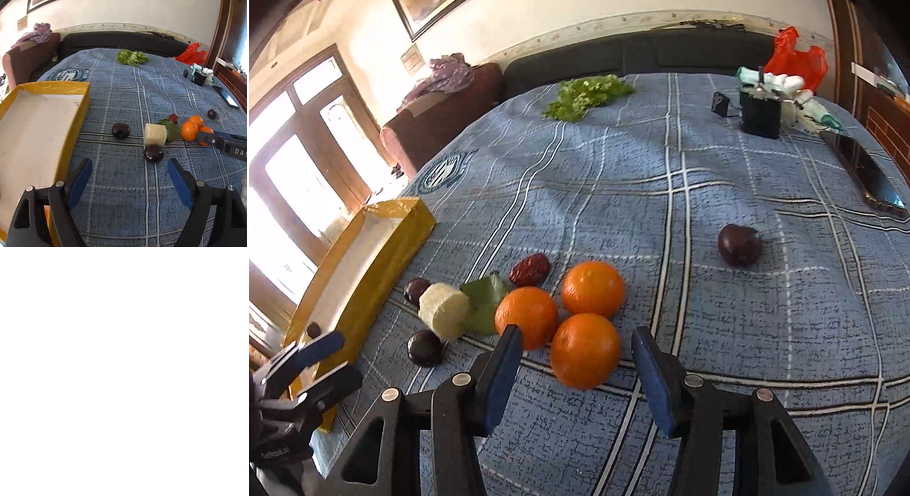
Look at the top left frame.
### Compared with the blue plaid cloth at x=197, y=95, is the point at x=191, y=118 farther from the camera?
no

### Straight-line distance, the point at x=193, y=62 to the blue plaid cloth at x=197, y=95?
Around 1.004 m.

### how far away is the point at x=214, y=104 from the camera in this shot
It's about 0.303 m away.

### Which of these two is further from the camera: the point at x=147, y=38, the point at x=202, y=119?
It would be the point at x=147, y=38.

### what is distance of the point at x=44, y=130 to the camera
The camera is 0.180 m from the point at x=44, y=130.

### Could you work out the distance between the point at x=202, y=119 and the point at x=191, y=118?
I get 0.063 m.

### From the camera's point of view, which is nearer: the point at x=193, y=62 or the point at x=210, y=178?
The point at x=210, y=178 sits closer.

